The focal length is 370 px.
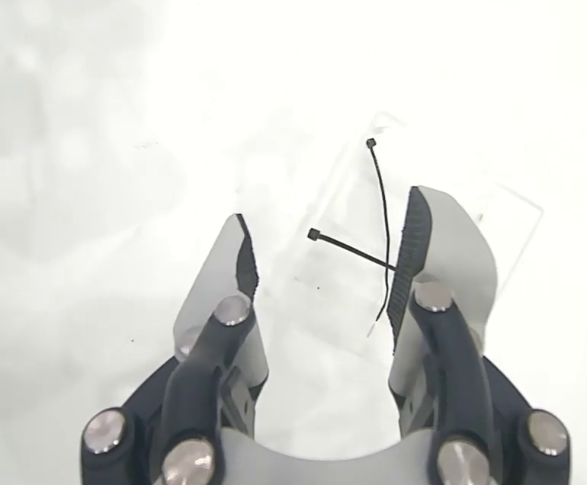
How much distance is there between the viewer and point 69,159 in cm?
19.2

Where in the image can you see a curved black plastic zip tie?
(382,194)

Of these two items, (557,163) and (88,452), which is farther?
(557,163)

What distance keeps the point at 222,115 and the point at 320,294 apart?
0.355 feet

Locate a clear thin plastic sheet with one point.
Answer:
(505, 226)

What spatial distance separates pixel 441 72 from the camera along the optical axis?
0.615 feet

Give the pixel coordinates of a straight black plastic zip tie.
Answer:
(347, 248)

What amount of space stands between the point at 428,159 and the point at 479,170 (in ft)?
0.104

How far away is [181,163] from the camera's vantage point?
19.4 centimetres

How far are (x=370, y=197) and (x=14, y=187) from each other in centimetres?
17.8

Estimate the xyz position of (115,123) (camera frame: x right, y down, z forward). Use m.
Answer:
(-0.089, -0.058, 0.189)

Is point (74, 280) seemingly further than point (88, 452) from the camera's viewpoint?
Yes

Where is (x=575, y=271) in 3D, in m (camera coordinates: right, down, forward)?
(0.172, 0.021, 0.209)

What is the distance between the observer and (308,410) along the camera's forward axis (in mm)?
217

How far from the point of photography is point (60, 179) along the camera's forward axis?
194 mm

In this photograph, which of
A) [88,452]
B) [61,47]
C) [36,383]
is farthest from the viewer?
[36,383]

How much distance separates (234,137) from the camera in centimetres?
19.2

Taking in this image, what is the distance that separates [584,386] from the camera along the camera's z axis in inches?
8.71

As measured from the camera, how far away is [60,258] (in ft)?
0.657

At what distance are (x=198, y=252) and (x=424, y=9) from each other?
0.588 feet
